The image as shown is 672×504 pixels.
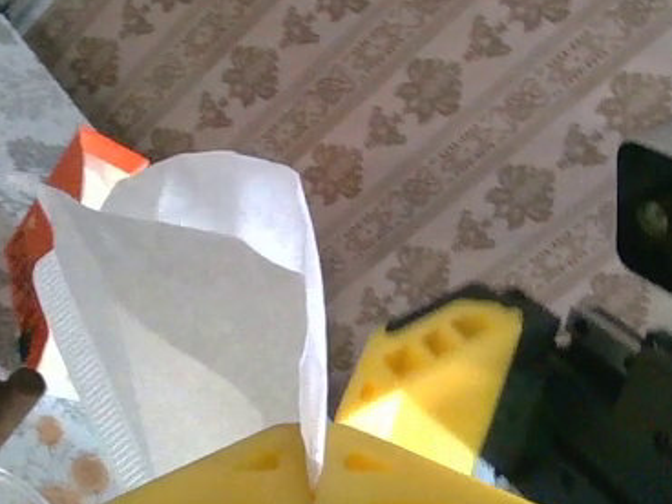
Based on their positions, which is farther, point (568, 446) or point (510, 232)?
point (510, 232)

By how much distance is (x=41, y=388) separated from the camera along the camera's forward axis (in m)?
0.352

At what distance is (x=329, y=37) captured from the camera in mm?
732

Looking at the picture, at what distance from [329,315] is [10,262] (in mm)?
372

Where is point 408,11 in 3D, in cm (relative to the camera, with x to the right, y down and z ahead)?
(7.2, -24.3, 70.7)

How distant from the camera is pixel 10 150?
2.007ft

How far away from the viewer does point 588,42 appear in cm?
67.5

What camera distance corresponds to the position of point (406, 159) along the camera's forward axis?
741 mm

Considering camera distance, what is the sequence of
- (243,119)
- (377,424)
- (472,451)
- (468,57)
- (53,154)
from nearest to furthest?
(377,424) < (472,451) < (53,154) < (468,57) < (243,119)

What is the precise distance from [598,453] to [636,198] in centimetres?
7.5

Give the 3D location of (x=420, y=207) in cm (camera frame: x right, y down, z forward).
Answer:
(8.8, -4.8, 74.8)

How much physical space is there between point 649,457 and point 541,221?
55.0 cm

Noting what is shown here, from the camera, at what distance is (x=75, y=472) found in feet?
1.503

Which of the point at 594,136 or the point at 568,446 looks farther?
the point at 594,136

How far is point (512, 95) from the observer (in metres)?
0.702

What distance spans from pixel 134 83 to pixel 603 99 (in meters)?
0.505

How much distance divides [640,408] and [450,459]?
53 mm

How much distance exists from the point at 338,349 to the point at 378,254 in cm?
12.0

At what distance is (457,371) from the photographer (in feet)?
0.646

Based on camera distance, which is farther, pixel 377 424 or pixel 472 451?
pixel 472 451

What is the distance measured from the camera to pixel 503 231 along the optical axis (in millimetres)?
733

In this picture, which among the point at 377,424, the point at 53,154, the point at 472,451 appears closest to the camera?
the point at 377,424

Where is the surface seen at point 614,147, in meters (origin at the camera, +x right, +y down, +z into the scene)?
(0.266, -0.102, 0.690)
